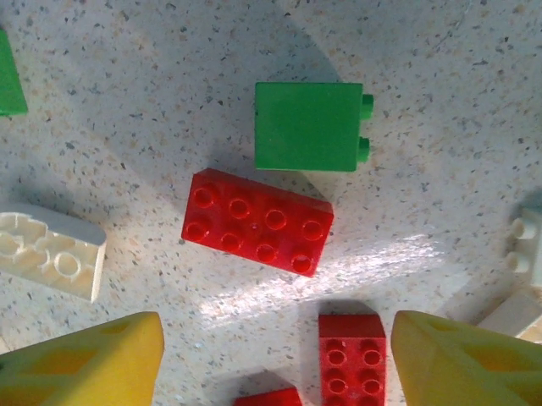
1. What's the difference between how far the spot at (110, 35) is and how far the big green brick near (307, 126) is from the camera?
3.0 centimeters
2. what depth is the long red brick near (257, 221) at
14.5 centimeters
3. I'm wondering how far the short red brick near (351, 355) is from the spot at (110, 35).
18.7 centimeters
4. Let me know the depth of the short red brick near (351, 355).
15.7 centimeters
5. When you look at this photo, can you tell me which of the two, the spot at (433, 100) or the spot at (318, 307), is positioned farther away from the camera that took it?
the spot at (318, 307)
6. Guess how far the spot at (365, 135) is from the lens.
14.9 centimeters
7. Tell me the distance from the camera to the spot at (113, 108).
15.9 centimeters
